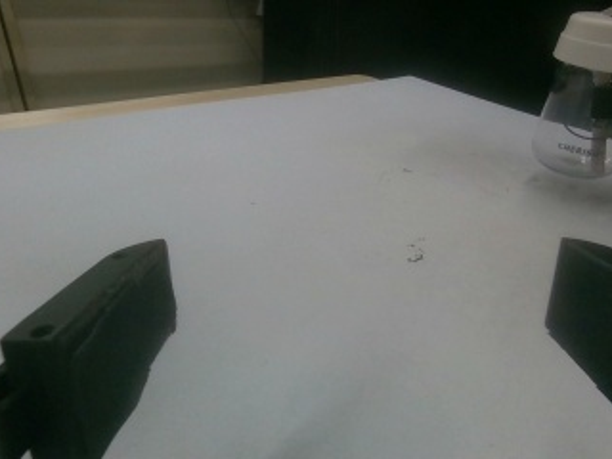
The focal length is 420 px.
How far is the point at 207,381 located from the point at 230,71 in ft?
5.905

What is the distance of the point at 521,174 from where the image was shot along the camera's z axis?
1.247 ft

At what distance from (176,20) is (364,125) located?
1.322m

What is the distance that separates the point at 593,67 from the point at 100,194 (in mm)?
349

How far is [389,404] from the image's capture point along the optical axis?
16.5cm

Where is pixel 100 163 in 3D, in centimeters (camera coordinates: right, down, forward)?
(-15.2, -4.9, 31.1)

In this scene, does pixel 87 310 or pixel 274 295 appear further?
pixel 274 295

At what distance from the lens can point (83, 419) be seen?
62mm

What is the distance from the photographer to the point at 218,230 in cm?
25.5

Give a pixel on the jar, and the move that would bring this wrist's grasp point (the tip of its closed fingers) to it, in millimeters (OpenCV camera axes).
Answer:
[570,125], offset (191, -88, 198)

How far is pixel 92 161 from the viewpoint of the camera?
31.4 centimetres

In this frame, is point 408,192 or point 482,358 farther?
point 408,192

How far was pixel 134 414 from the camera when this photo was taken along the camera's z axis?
0.497ft

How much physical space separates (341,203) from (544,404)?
17.4 centimetres

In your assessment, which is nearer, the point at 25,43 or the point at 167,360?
the point at 167,360

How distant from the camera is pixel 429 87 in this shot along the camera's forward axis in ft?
2.119

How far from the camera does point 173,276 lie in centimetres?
21.7

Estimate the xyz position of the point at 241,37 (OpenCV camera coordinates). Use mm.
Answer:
(-265, -798, 1727)
